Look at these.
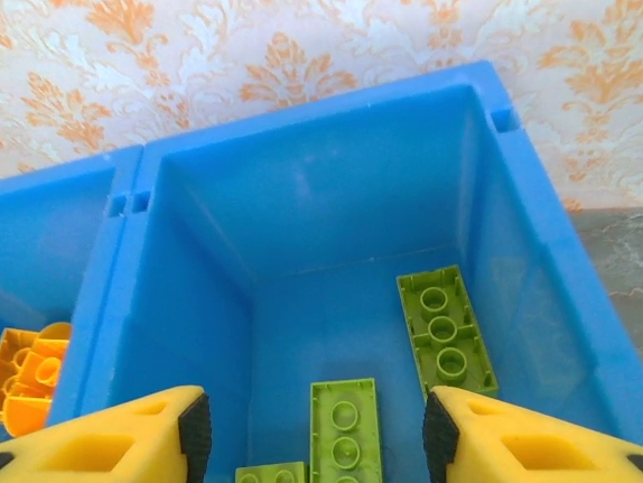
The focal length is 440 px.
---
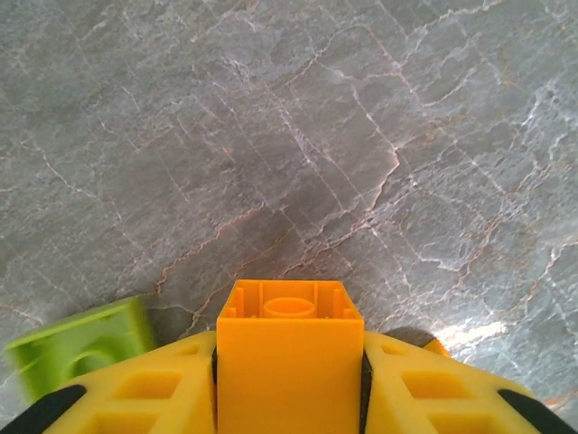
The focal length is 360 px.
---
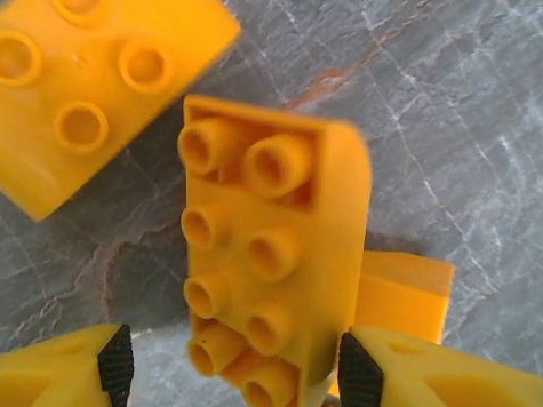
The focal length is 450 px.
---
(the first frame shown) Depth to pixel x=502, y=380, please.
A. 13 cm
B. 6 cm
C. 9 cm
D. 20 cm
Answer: D. 20 cm
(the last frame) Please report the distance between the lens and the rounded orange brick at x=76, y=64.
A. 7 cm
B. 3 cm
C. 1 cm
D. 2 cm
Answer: A. 7 cm
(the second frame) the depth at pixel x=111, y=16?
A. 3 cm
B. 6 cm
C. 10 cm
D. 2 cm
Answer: C. 10 cm
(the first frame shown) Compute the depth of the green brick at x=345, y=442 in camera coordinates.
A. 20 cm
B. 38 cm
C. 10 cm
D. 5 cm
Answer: A. 20 cm
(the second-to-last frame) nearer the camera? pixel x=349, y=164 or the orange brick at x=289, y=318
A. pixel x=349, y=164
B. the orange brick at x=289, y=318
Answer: B. the orange brick at x=289, y=318
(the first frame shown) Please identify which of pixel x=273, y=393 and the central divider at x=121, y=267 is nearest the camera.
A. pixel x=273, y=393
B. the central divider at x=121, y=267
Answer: B. the central divider at x=121, y=267
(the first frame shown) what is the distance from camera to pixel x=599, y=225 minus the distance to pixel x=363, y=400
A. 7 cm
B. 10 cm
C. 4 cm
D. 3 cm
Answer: C. 4 cm
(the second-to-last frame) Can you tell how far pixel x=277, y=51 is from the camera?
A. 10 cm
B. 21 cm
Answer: A. 10 cm
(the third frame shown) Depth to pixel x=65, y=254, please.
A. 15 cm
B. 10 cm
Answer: B. 10 cm
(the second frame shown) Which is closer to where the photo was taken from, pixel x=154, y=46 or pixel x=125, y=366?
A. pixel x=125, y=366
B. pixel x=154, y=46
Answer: A. pixel x=125, y=366
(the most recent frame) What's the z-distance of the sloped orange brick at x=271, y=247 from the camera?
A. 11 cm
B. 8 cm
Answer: B. 8 cm
